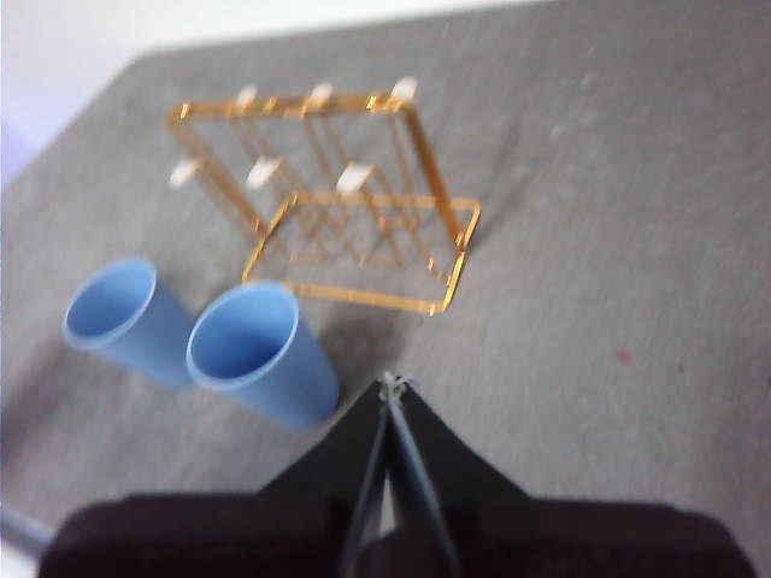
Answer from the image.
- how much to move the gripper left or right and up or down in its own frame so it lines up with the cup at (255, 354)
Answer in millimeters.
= 109 left; 133 down
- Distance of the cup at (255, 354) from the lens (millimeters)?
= 430
